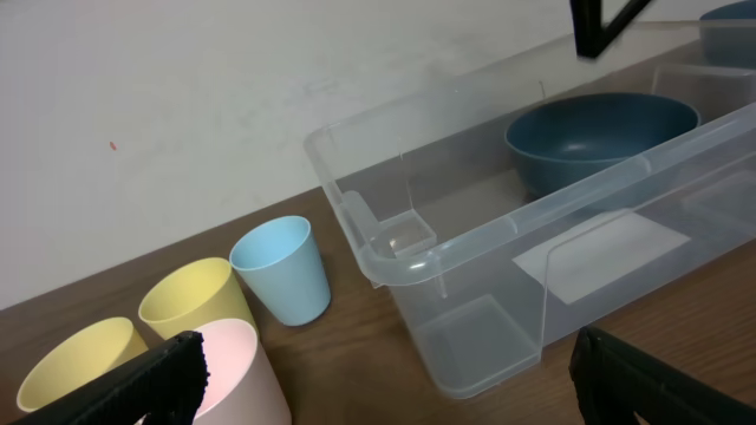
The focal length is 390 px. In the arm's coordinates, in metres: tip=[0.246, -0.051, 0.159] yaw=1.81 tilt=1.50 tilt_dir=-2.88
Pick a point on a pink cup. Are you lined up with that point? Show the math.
Pink cup: pixel (242, 400)
Where the gripper would land if lowered vertically: below the image
Gap right in the image ~ -0.107 m
Gap up in the image ~ 0.067 m
Image right, in the arm's axes = (cos(yaw), sin(yaw)) = (cos(1.81), sin(1.81)) = (-0.237, 0.972)
Image up, in the arm's axes = (-sin(yaw), cos(yaw)) = (-0.972, -0.237)
Move = gap right * image right + gap up * image up = -0.107 * (-0.237, 0.972) + 0.067 * (-0.972, -0.237) = (-0.040, -0.120) m
Goal = tip + move = (0.246, -0.051) + (-0.040, -0.120) = (0.206, -0.171) m
Length of the move = sqrt((-0.040)**2 + (-0.120)**2) = 0.126 m
Lined up (within 0.02 m)? 0.126 >= 0.02, so no
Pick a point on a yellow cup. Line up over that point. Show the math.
Yellow cup: pixel (190, 293)
Where the gripper would land if lowered vertically: below the image
Gap right in the image ~ -0.209 m
Gap up in the image ~ 0.196 m
Image right, in the arm's axes = (cos(yaw), sin(yaw)) = (cos(1.81), sin(1.81)) = (-0.237, 0.972)
Image up, in the arm's axes = (-sin(yaw), cos(yaw)) = (-0.972, -0.237)
Move = gap right * image right + gap up * image up = -0.209 * (-0.237, 0.972) + 0.196 * (-0.972, -0.237) = (-0.141, -0.250) m
Goal = tip + move = (0.246, -0.051) + (-0.141, -0.250) = (0.105, -0.301) m
Length of the move = sqrt((-0.141)**2 + (-0.250)**2) = 0.287 m
Lined up already (within 0.02 m)? 0.287 >= 0.02, so no
